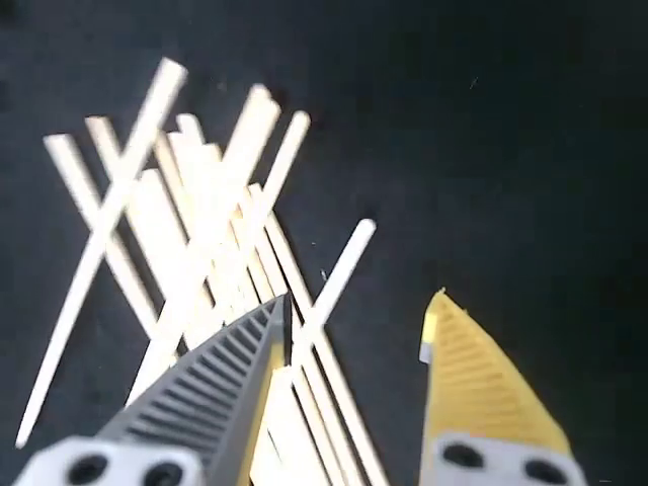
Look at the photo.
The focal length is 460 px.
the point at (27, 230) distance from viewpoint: 19.6 cm
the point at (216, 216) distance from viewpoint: 18.2 cm
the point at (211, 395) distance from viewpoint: 9.1 cm
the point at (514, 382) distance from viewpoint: 9.5 cm
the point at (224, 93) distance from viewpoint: 17.3 cm
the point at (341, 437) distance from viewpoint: 20.3 cm
